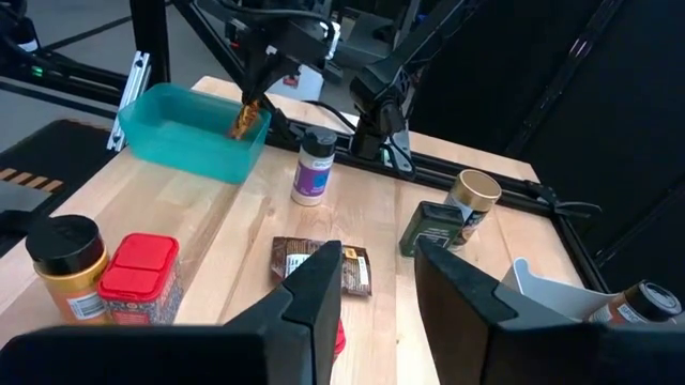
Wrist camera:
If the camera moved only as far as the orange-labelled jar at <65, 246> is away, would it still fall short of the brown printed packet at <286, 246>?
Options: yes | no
yes
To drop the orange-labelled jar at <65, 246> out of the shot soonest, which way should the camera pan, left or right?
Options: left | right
right
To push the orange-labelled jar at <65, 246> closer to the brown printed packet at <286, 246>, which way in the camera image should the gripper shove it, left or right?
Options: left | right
right
